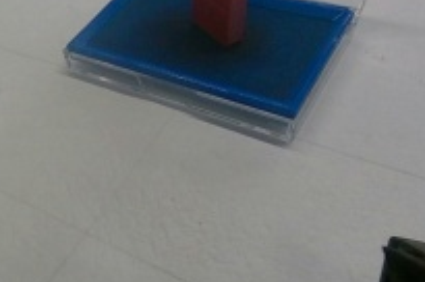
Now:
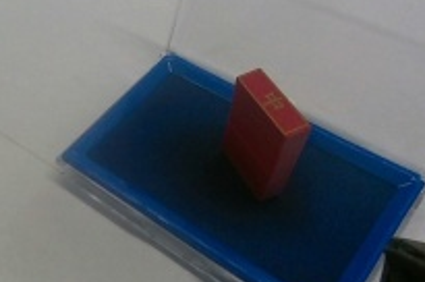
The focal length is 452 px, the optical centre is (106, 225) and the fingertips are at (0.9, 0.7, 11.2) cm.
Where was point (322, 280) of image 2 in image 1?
[283, 84]
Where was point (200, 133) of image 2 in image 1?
[173, 16]
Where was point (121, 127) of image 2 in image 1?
[111, 22]
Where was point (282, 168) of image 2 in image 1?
[237, 12]
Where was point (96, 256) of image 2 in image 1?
[105, 114]
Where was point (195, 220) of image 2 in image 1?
[179, 67]
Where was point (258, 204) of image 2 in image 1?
[226, 50]
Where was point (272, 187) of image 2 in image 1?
[234, 33]
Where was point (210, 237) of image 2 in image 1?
[192, 74]
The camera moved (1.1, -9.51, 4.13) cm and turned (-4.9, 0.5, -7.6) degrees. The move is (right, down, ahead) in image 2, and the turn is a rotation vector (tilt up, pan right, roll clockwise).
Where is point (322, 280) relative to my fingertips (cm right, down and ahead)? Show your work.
In image 1: (283, 84)
Lens distortion: small
With the camera's turn undone = (283, 84) rotated by (4.9, -0.5, 7.6) degrees = (304, 66)
Shift in y = 66 − 280 = -214 px
Pixels from centre = 66 − 225 = -159 px
Depth = (focal length × move down − pixels from centre × move ahead) / shift = (452 × (-9.51) − (-159) × 4.13) / (-214) = (-4298.52 − (-656.67)) / (-214) = -3641.85 / (-214) = 17.0 cm
Right of the camera = (x − centre x) × depth / focal length = (322 − 106) × 17.0 / 452 = 8.1 cm
Down from the camera = (y − centre y) × depth / focal length = (280 − 225) × 17.0 / 452 = 2.1 cm
Offset = (right, down, depth) − fingertips = (8.1, 2.1, 17.0) − (0.9, 0.7, 11.2) = (7.2, 1.4, 5.8) cm
Between the fingers? no
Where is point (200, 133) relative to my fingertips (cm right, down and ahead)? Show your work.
In image 1: (173, 16)
Lens distortion: small
With the camera's turn undone = (173, 16) rotated by (4.9, -0.5, 7.6) degrees = (203, -21)
Shift in y = -21 − 133 = -154 px
Pixels from centre = -21 − 225 = -246 px
Depth = (focal length × move down − pixels from centre × move ahead) / shift = (452 × (-9.51) − (-246) × 4.13) / (-154) = (-4298.52 − (-1015.98)) / (-154) = -3282.54 / (-154) = 21.3 cm
Right of the camera = (x − centre x) × depth / focal length = (200 − 106) × 21.3 / 452 = 4.4 cm
Down from the camera = (y − centre y) × depth / focal length = (133 − 225) × 21.3 / 452 = -4.3 cm
Offset = (right, down, depth) − fingertips = (4.4, -4.3, 21.3) − (0.9, 0.7, 11.2) = (3.5, -5.0, 10.1) cm
Between the fingers? no
